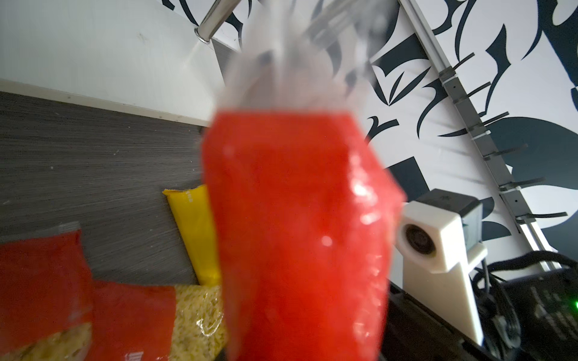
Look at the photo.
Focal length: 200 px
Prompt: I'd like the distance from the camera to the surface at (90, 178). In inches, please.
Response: 9.0 inches

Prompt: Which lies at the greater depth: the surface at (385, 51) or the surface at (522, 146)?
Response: the surface at (385, 51)

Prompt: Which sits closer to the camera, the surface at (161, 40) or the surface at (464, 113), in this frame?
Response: the surface at (161, 40)

